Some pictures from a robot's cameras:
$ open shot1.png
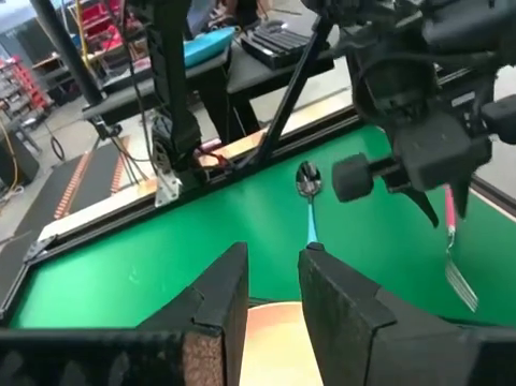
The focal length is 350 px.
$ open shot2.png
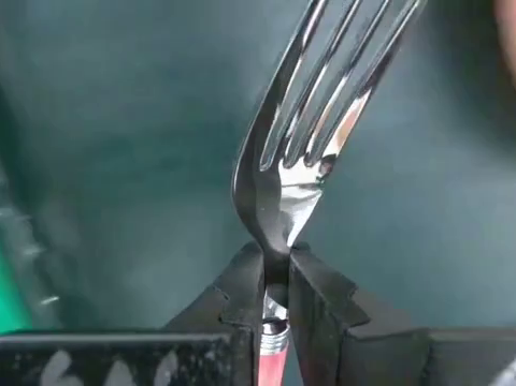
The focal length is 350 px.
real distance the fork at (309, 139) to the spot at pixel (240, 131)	7.7 cm
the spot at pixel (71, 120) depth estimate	15.9 cm
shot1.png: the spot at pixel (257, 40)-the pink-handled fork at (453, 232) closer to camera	The pink-handled fork at (453, 232)
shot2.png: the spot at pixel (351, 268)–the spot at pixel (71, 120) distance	17.1 cm
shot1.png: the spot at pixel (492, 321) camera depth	33.4 cm
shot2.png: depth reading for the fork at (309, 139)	10.5 cm
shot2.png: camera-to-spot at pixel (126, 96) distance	16.2 cm
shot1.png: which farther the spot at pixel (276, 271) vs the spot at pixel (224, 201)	The spot at pixel (224, 201)
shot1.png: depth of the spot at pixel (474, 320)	33.9 cm
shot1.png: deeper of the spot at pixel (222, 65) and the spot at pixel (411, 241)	The spot at pixel (222, 65)
